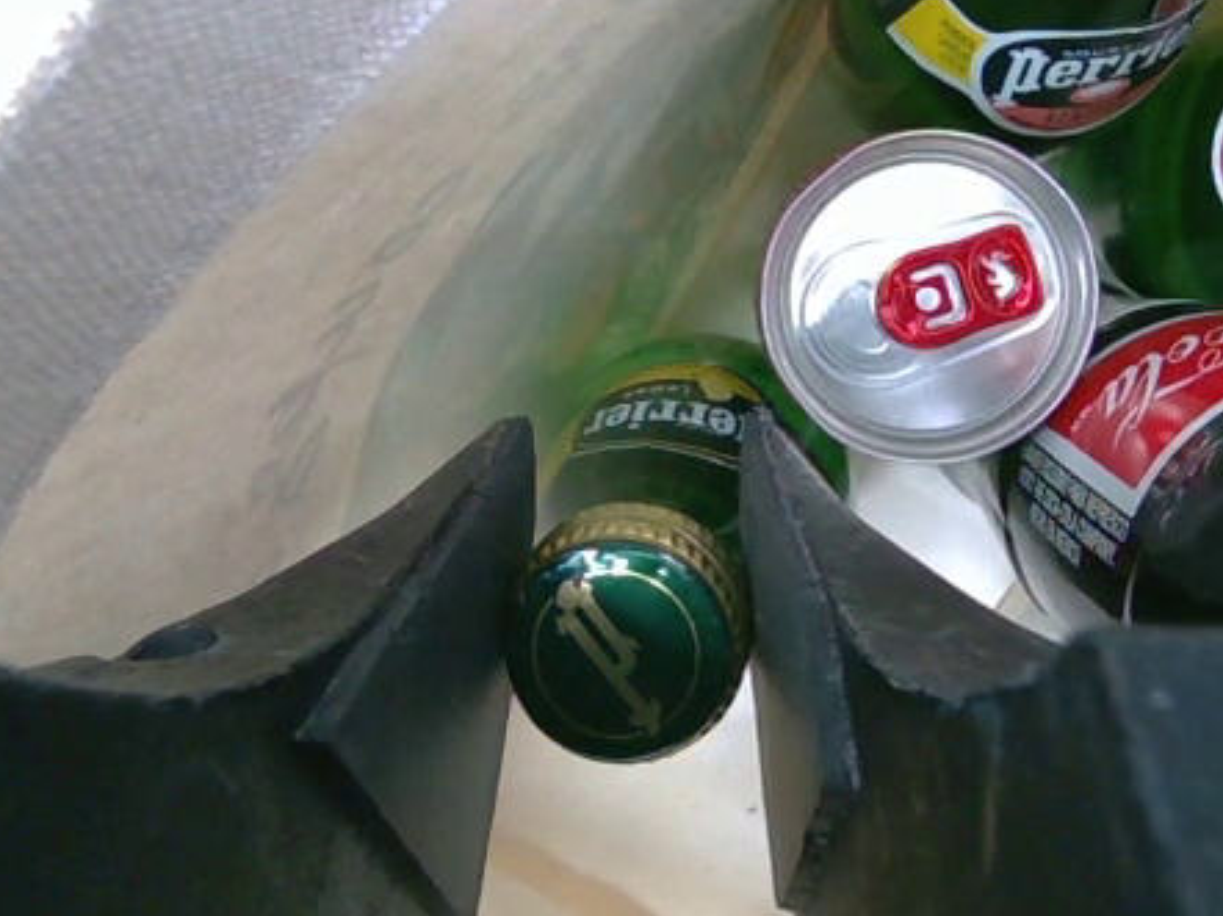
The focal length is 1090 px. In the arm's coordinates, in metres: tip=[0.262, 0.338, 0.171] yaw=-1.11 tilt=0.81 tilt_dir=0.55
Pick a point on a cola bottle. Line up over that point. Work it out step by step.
Cola bottle: pixel (1180, 449)
Spot straight below the gripper: (632, 449)
Error right in the image ≈ 0.070 m
Error up in the image ≈ 0.003 m
Image right, in the arm's axes = (cos(yaw), sin(yaw)) = (cos(-1.11), sin(-1.11)) = (0.445, -0.896)
Image up, in the arm's axes = (-sin(yaw), cos(yaw)) = (0.896, 0.445)
Move = error right × image right + error up × image up = 0.070 × (0.445, -0.896) + 0.003 × (0.896, 0.445) = (0.034, -0.061) m
Target = tip + move = (0.262, 0.338) + (0.034, -0.061) = (0.296, 0.277) m
Length of the move = √(0.034² + (-0.061)²) = 0.070 m
Already lined up (within 0.02 m)? 0.070 ≥ 0.02, so no
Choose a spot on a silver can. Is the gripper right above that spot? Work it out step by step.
Silver can: pixel (928, 294)
Spot straight below the gripper: (632, 449)
Error right in the image ≈ 0.042 m
Error up in the image ≈ 0.020 m
Image right, in the arm's axes = (cos(yaw), sin(yaw)) = (cos(-1.11), sin(-1.11)) = (0.445, -0.896)
Image up, in the arm's axes = (-sin(yaw), cos(yaw)) = (0.896, 0.445)
Move = error right × image right + error up × image up = 0.042 × (0.445, -0.896) + 0.020 × (0.896, 0.445) = (0.037, -0.029) m
Target = tip + move = (0.262, 0.338) + (0.037, -0.029) = (0.299, 0.309) m
Length of the move = √(0.037² + (-0.029)²) = 0.047 m
Lined up (within 0.02 m)? 0.047 ≥ 0.02, so no
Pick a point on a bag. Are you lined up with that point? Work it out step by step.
Bag: pixel (181, 184)
Spot straight below the gripper: (632, 449)
Error right in the image ≈ -0.014 m
Error up in the image ≈ 0.033 m
Image right, in the arm's axes = (cos(yaw), sin(yaw)) = (cos(-1.11), sin(-1.11)) = (0.445, -0.896)
Image up, in the arm's axes = (-sin(yaw), cos(yaw)) = (0.896, 0.445)
Move = error right × image right + error up × image up = -0.014 × (0.445, -0.896) + 0.033 × (0.896, 0.445) = (0.023, 0.027) m
Target = tip + move = (0.262, 0.338) + (0.023, 0.027) = (0.285, 0.365) m
Length of the move = √(0.023² + 0.027²) = 0.035 m
Lined up (within 0.02 m)? 0.035 ≥ 0.02, so no
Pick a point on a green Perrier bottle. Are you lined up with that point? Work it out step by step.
Green Perrier bottle: pixel (629, 632)
Spot straight below the gripper: (632, 449)
Error right in the image ≈ 0.005 m
Error up in the image ≈ -0.013 m
Image right, in the arm's axes = (cos(yaw), sin(yaw)) = (cos(-1.11), sin(-1.11)) = (0.445, -0.896)
Image up, in the arm's axes = (-sin(yaw), cos(yaw)) = (0.896, 0.445)
Move = error right × image right + error up × image up = 0.005 × (0.445, -0.896) + (-0.013) × (0.896, 0.445) = (-0.009, -0.010) m
Target = tip + move = (0.262, 0.338) + (-0.009, -0.010) = (0.253, 0.328) m
Length of the move = √((-0.009)² + (-0.010)²) = 0.013 m
Lined up (within 0.02 m)? 0.013 < 0.02, so yes
